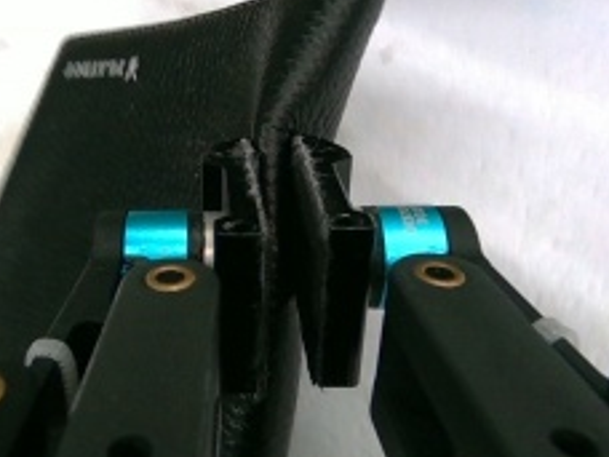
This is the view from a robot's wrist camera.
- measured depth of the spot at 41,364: 0.061 m
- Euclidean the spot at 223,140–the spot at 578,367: 0.071 m
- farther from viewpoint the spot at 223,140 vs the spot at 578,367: The spot at 223,140
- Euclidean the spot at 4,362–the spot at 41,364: 0.004 m
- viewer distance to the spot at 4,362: 0.059 m
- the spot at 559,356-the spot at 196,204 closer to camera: The spot at 559,356
